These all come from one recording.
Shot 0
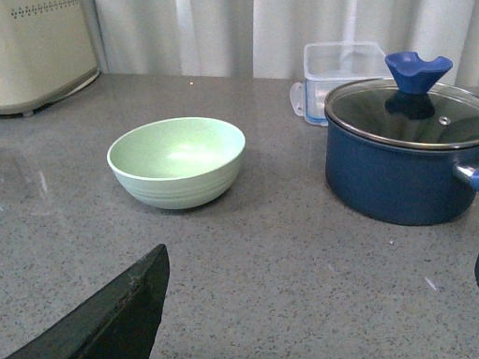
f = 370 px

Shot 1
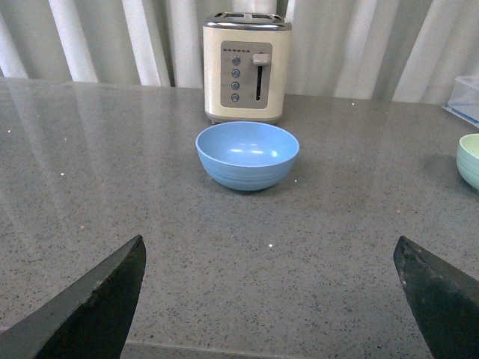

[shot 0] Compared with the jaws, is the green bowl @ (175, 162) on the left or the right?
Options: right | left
left

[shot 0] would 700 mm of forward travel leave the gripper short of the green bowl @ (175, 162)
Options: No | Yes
No

